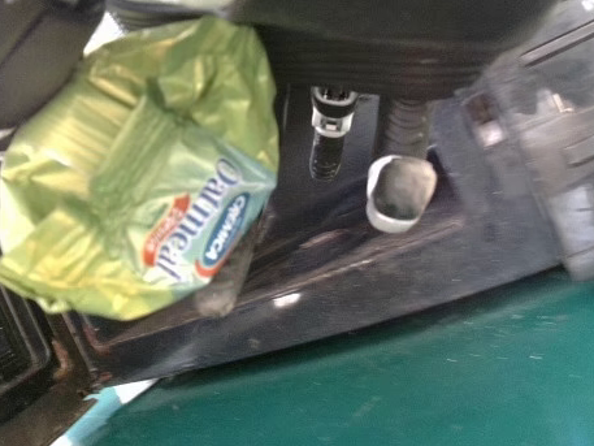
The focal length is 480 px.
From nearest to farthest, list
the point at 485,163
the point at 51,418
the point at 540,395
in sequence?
the point at 540,395 < the point at 485,163 < the point at 51,418

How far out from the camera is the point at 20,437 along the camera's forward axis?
0.868 ft

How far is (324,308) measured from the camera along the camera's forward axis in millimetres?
276

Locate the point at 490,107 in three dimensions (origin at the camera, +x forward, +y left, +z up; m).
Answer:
(0.205, -0.088, 0.052)

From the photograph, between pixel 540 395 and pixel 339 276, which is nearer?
pixel 540 395

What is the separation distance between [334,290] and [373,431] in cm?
9.9

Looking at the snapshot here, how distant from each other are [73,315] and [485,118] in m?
0.334

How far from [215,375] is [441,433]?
22.4cm

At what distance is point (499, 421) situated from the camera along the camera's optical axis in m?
0.149

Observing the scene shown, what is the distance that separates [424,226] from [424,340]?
0.193 feet

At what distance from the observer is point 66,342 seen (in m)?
0.353

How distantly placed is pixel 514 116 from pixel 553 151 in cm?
2.2

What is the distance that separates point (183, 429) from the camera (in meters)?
0.272

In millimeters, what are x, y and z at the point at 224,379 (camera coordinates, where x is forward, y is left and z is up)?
(331, 51, -110)

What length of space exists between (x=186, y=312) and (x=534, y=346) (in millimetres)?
225

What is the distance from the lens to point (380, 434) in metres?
0.179

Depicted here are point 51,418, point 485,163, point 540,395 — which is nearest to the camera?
point 540,395

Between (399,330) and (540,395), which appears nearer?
(540,395)

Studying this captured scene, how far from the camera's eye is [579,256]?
0.604ft

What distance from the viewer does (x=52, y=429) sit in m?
0.296

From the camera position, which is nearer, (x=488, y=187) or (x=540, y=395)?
(x=540, y=395)

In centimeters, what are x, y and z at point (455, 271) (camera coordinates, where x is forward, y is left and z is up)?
(23.8, -8.0, -2.5)

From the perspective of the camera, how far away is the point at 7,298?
1.044 ft
